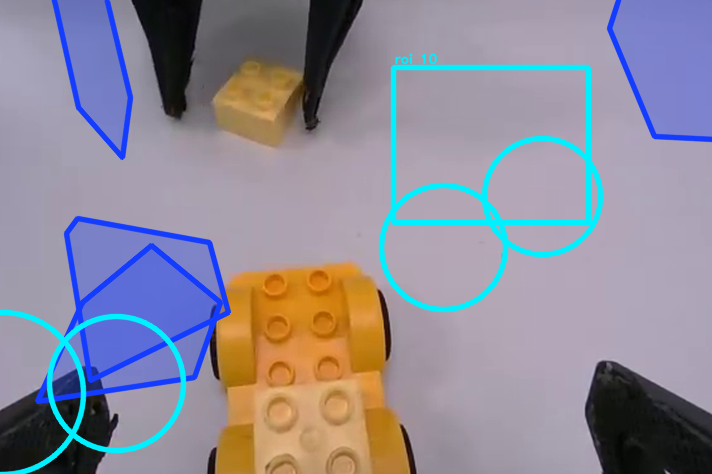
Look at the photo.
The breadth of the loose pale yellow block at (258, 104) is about 36 mm.
